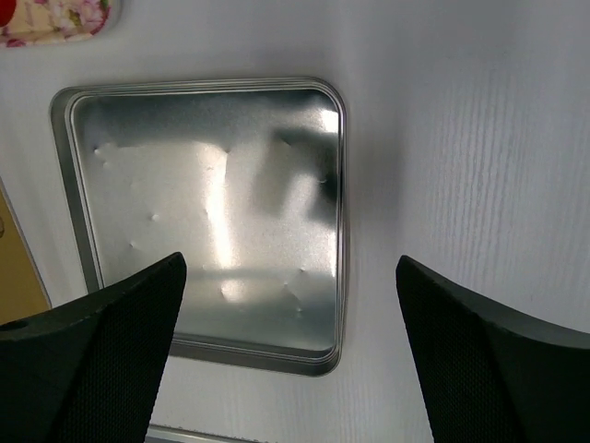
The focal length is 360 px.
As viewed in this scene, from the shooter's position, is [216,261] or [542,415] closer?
[542,415]

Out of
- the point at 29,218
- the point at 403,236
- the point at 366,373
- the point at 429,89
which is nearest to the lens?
the point at 429,89

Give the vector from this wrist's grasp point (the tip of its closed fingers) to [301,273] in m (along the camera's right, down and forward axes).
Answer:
(0.006, 0.016, 0.081)

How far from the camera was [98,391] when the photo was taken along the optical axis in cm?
8.6

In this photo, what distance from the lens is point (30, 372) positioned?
6.4 centimetres

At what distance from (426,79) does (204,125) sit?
0.13 metres

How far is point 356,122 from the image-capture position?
19.6cm

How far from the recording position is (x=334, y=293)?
0.23 metres

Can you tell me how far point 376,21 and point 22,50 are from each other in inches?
8.64

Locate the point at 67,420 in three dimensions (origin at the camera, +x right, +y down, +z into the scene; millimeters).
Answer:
(-48, 42, 75)

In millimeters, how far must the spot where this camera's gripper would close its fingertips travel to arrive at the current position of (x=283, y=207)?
76

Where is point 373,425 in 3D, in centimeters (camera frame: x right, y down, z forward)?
(5.5, 14.5, 25.4)

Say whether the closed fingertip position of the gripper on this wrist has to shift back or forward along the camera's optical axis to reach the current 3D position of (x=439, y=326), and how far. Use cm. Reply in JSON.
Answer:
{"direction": "back", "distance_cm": 4.2}

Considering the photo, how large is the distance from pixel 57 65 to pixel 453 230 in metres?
0.26

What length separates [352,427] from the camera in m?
0.26

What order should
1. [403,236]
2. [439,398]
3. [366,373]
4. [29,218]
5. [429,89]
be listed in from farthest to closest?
1. [29,218]
2. [366,373]
3. [403,236]
4. [429,89]
5. [439,398]

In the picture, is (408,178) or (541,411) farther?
(408,178)

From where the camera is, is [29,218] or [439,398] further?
[29,218]

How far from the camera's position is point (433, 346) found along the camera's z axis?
0.11m

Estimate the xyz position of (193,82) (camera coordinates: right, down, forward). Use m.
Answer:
(-0.060, -0.080, 0.209)

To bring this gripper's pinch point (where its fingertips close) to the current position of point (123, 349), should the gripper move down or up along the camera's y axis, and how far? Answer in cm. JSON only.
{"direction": "down", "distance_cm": 1.7}

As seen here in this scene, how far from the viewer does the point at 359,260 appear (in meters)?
0.22

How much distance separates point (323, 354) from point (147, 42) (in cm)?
22.4

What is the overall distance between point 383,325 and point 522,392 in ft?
0.54

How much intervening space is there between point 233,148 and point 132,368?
0.465ft

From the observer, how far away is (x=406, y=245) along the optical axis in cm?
21.1

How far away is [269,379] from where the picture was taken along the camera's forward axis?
0.26 metres
